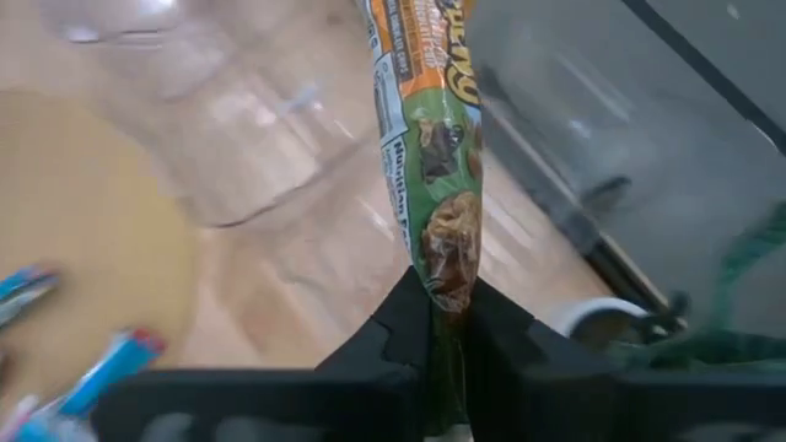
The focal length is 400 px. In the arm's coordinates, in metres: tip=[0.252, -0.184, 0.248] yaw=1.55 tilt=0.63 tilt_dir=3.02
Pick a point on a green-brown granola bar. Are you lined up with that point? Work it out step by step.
Green-brown granola bar: at (437, 172)
Spot straight below the gripper: (428, 287)
Gap right in the picture ≈ -0.002 m
Gap up in the picture ≈ 0.022 m
Picture right, in the arm's axes = (cos(yaw), sin(yaw)) = (cos(1.55), sin(1.55)) = (0.021, 1.000)
Picture up, in the arm's axes = (-sin(yaw), cos(yaw)) = (-1.000, 0.021)
Move = gap right × picture right + gap up × picture up = -0.002 × (0.021, 1.000) + 0.022 × (-1.000, 0.021) = (-0.022, -0.002) m
New position = tip + move = (0.252, -0.184) + (-0.022, -0.002) = (0.230, -0.186) m
Length of the move = √((-0.022)² + (-0.002)²) = 0.022 m
Lined up (within 0.02 m)? 0.022 ≥ 0.02, so no
